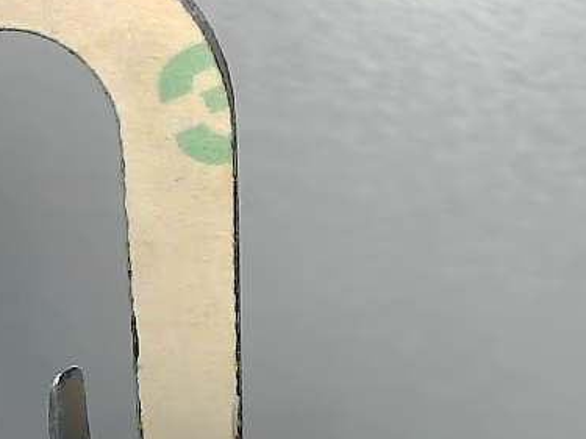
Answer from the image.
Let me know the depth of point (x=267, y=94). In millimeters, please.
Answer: 220
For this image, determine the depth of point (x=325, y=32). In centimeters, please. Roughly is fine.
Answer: 22
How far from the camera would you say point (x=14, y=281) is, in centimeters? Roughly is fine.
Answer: 23
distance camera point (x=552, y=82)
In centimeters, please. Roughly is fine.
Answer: 22
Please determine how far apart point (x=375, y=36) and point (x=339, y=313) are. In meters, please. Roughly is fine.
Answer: 0.06
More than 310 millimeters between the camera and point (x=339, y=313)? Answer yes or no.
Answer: no
